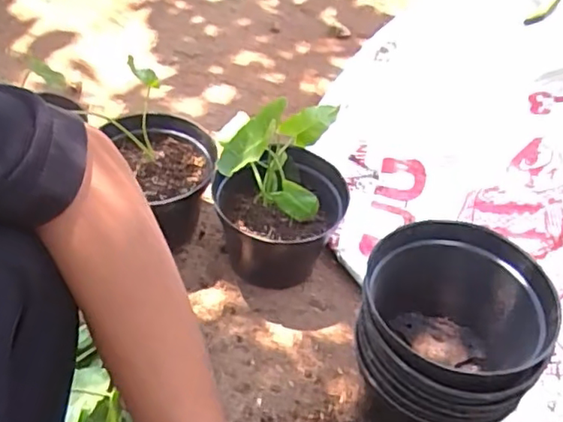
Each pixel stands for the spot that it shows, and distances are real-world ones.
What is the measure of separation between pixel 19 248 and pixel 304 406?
0.50 metres

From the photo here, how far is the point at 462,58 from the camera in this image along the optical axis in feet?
4.09

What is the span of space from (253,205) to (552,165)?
46.2 centimetres

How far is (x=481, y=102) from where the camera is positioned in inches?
41.15

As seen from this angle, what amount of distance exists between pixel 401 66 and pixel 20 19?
2.490 feet

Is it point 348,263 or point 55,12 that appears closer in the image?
point 348,263

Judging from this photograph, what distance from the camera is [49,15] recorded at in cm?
121.5

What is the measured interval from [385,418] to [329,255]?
0.24 m

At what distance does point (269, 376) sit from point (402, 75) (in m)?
0.71

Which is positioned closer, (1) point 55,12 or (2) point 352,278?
(2) point 352,278

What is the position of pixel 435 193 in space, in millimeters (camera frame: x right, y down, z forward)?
(243, -29, 943)

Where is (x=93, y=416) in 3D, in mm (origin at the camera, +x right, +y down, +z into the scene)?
(-204, 223, 661)

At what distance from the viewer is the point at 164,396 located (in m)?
0.33

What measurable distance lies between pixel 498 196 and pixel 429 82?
343mm

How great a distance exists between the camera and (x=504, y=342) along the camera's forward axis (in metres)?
0.63

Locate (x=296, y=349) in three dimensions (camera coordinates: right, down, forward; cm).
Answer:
(2.0, 17.4, 75.9)

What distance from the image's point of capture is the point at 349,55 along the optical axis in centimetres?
122.7

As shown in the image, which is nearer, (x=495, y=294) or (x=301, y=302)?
(x=495, y=294)

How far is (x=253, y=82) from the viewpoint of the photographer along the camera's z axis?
110.2 centimetres

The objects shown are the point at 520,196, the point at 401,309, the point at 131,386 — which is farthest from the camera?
the point at 520,196

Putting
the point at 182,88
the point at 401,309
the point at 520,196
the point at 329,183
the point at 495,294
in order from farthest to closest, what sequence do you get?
the point at 182,88, the point at 520,196, the point at 329,183, the point at 401,309, the point at 495,294

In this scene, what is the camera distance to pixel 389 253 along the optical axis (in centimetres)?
60.5

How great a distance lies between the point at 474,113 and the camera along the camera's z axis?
1.02 metres
